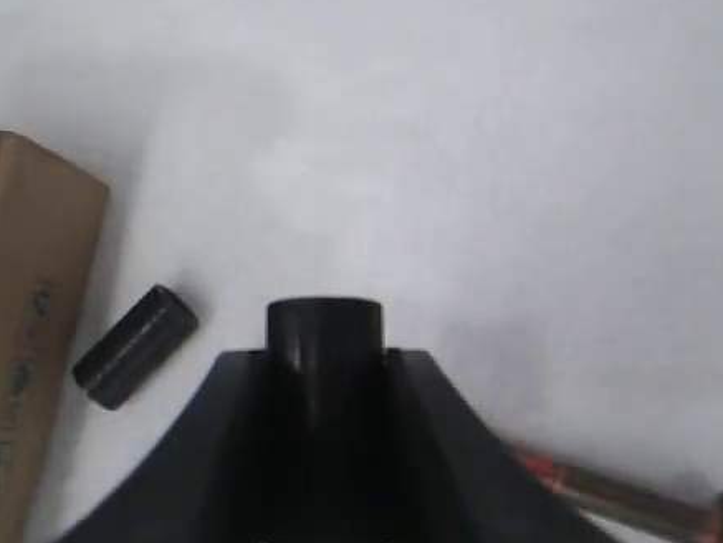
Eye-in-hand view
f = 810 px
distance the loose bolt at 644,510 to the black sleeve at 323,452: 13.1 centimetres
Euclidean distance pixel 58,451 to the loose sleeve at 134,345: 4.3 centimetres
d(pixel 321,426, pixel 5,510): 16.0 centimetres
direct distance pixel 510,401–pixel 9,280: 13.6 centimetres
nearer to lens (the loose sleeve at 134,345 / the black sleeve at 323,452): the black sleeve
